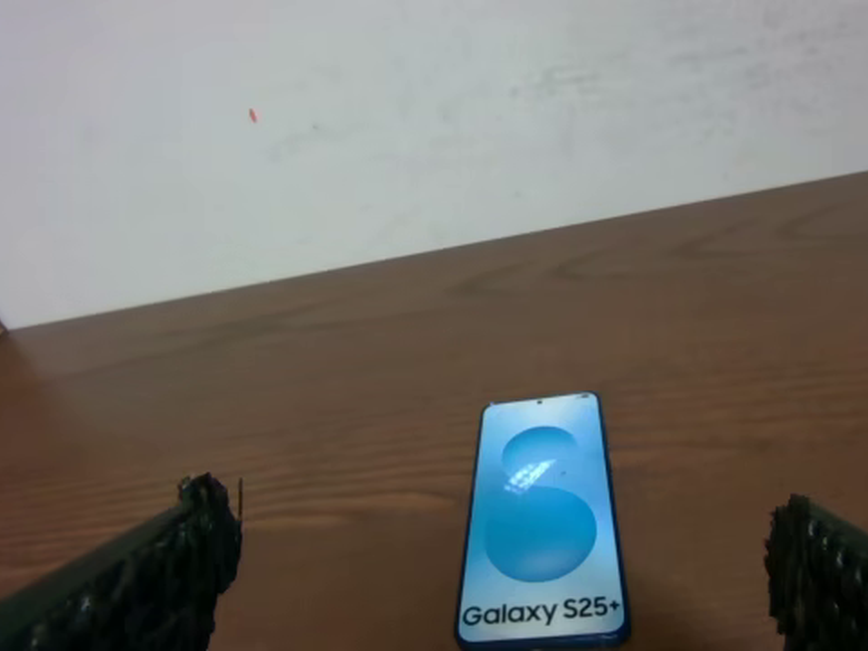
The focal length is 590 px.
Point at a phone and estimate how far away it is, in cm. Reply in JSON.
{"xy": [543, 597], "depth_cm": 25.3}
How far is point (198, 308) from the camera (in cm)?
60.2
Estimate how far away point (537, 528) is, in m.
0.285
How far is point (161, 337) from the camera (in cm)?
56.0
